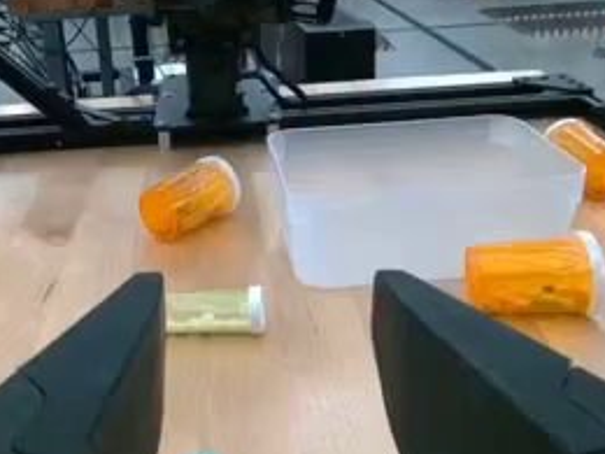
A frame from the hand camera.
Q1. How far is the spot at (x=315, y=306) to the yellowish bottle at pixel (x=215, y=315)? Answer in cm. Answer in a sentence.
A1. Measured in 3D, the distance from the spot at (x=315, y=306) to the yellowish bottle at pixel (x=215, y=315) is 6.2 centimetres.

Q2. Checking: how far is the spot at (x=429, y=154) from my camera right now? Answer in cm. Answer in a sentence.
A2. Seen from the camera, the spot at (x=429, y=154) lies at a depth of 62.6 centimetres.

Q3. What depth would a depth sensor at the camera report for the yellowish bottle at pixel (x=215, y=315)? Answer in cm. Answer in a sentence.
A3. In this image, the depth of the yellowish bottle at pixel (x=215, y=315) is roughly 42.5 centimetres.

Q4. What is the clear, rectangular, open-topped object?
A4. a plastic bin

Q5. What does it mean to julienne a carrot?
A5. cut it into thin matchsticks

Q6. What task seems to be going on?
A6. The gripper seems to be picking up capped bottles, perhaps to put them in the bin.

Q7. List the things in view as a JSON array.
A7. ["orange bottle with white cap", "orange bottle with white cap", "orange bottle with white cap", "pale yellow-green tube with white cap", "clear plastic bin", "wooden tabletop", "black gripper fingers", "black metal frame"]

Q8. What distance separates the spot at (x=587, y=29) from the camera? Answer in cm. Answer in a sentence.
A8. The camera is separated from the spot at (x=587, y=29) by 432.5 centimetres.

